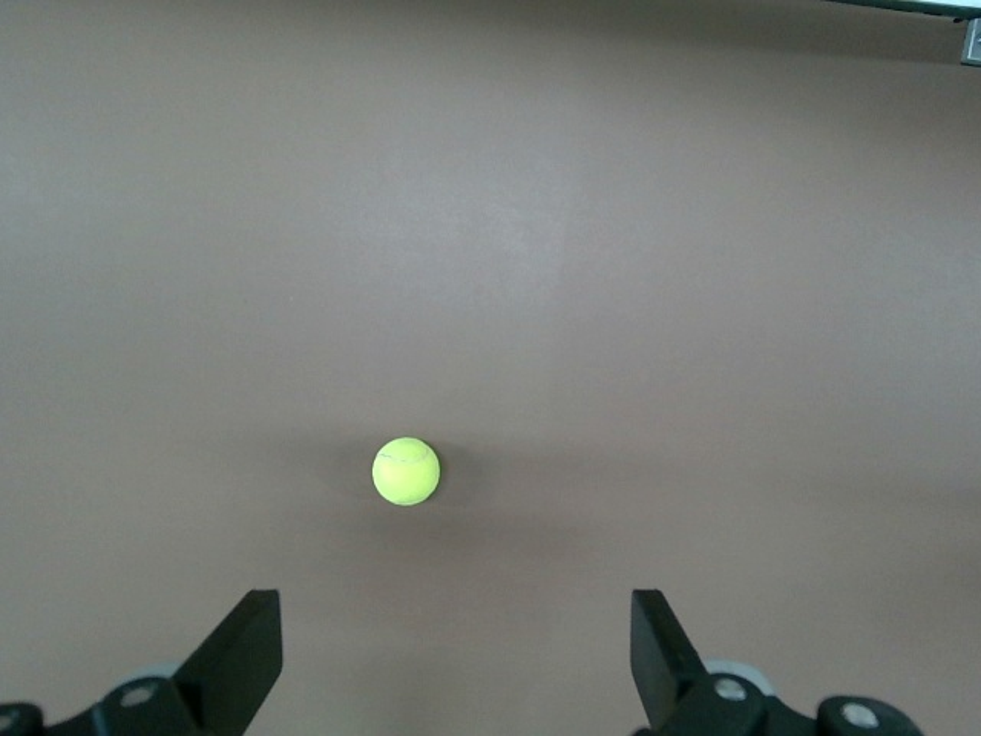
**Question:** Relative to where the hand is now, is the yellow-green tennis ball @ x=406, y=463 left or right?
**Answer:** left

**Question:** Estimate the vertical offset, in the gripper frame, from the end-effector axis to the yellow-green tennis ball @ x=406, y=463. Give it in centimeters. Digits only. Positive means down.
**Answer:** 5.5

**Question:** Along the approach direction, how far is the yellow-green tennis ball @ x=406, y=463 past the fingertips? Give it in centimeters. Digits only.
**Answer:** 38.8

